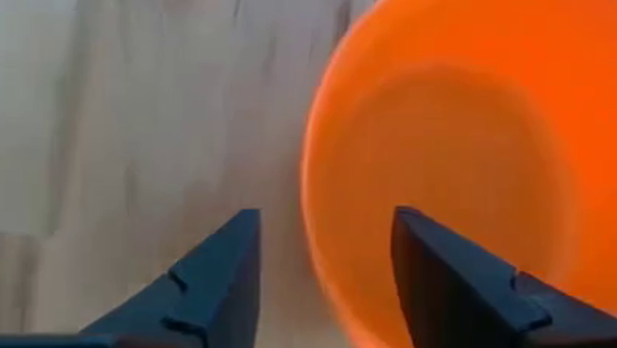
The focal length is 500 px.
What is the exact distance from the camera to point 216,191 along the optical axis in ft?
0.48

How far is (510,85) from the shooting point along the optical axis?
0.16 meters

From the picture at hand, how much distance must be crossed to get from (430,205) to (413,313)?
0.07m

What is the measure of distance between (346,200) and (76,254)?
0.08 metres

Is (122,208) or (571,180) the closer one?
(122,208)

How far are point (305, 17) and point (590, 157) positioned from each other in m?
0.10

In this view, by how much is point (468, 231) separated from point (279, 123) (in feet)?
0.22

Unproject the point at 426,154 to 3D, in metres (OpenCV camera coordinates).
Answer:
(0.037, -0.006, 0.158)

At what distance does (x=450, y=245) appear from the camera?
8.6 cm

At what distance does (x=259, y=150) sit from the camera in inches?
5.95

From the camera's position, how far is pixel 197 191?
5.74 inches

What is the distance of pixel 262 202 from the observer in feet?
0.49

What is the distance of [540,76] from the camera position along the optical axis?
15.4 centimetres

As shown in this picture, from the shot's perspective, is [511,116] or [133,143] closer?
[133,143]

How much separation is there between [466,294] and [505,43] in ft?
0.33

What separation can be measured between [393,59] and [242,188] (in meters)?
0.06

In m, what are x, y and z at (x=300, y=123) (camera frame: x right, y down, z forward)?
(-0.003, -0.016, 0.155)

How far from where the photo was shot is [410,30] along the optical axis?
0.14 metres

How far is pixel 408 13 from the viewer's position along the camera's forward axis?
132 millimetres

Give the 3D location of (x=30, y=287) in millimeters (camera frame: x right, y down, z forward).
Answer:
(-75, 31, 133)
